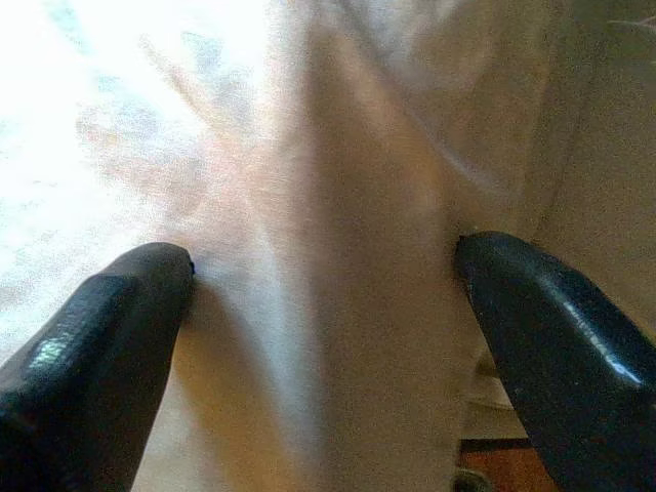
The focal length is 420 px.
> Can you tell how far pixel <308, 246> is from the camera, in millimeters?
95 millimeters
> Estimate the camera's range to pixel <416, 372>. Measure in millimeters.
98 millimeters
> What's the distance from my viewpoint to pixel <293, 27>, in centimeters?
10.1 centimeters
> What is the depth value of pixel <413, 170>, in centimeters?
10.3 centimeters
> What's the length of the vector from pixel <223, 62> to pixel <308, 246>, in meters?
0.055 meters
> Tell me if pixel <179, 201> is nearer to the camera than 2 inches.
no
